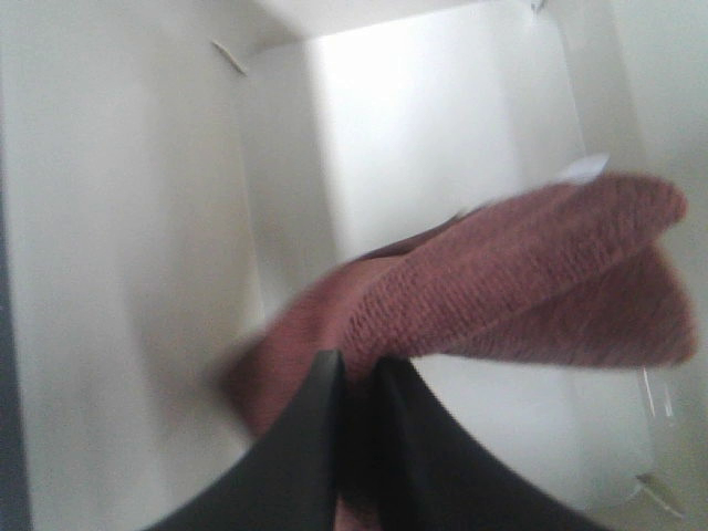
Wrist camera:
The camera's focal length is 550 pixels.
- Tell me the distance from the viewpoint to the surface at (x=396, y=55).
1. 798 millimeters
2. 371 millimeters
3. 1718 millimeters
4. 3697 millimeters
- 2
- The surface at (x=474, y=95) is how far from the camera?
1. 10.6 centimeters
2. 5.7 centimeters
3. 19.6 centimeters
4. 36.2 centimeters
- 4
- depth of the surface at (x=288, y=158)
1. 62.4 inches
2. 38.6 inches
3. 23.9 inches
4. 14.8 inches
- 4
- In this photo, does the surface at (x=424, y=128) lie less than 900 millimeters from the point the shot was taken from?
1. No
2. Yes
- 2
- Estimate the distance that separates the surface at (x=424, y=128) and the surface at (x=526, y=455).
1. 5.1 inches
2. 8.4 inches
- 2
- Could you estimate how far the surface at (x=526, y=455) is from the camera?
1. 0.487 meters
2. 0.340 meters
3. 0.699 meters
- 2
